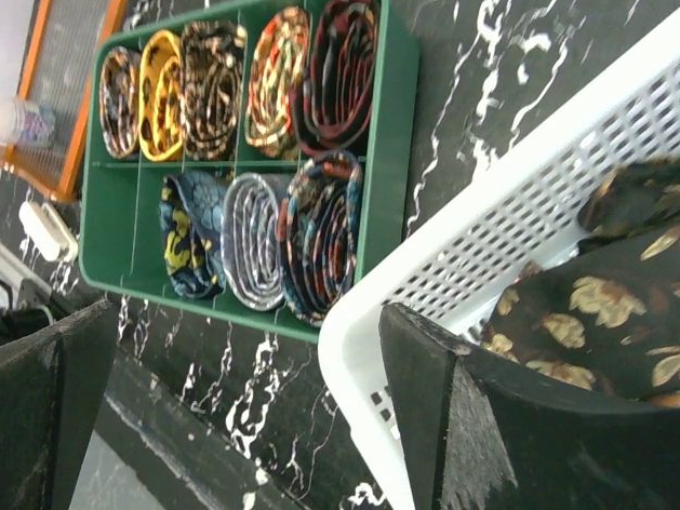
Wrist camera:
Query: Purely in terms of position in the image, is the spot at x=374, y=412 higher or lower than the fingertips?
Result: lower
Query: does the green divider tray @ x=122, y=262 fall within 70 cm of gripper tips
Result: yes
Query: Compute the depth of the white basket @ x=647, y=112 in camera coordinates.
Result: 20.4 cm
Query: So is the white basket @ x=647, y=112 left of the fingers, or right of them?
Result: right
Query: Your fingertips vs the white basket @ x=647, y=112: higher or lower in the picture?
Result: lower
